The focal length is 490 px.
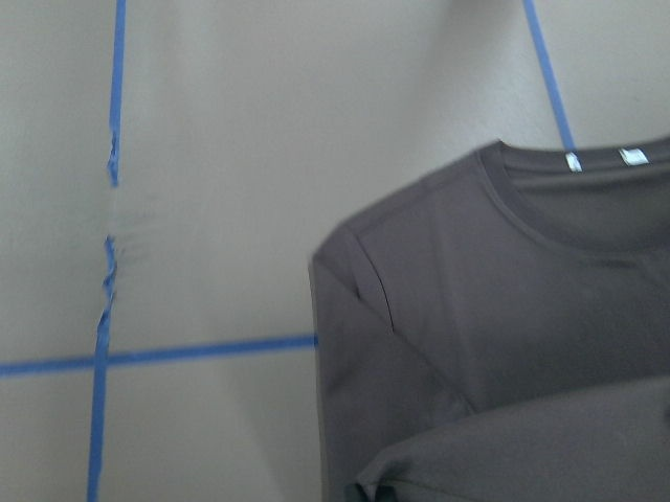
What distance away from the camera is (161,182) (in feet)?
1.37

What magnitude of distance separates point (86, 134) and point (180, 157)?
90 millimetres

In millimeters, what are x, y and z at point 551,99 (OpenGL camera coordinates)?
(194, 139, -437)

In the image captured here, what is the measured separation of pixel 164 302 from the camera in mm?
384

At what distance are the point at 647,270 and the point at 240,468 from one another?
346mm

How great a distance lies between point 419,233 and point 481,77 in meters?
0.17

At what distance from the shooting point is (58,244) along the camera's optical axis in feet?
1.31

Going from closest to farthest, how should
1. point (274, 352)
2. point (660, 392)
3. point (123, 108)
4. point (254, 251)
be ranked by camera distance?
point (660, 392) → point (274, 352) → point (254, 251) → point (123, 108)

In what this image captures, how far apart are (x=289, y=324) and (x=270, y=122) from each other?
182 millimetres

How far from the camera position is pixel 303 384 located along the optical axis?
1.187ft

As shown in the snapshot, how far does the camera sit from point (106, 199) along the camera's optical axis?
412mm

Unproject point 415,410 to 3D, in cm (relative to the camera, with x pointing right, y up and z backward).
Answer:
(5.7, -11.2, -34.6)

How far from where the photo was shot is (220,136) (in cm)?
43.0

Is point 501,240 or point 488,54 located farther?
point 488,54

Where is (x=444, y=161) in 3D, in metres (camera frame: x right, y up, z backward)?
(0.094, 0.079, -0.419)

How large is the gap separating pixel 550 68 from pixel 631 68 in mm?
76

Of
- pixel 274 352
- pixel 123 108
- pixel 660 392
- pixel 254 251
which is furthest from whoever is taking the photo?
pixel 123 108

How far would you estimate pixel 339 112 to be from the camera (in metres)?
0.44

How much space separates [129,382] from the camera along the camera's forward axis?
0.36 meters

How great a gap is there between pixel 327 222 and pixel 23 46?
1.131 ft

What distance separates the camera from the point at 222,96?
1.453 ft

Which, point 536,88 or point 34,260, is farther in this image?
point 536,88

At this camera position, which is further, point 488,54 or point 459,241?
point 488,54
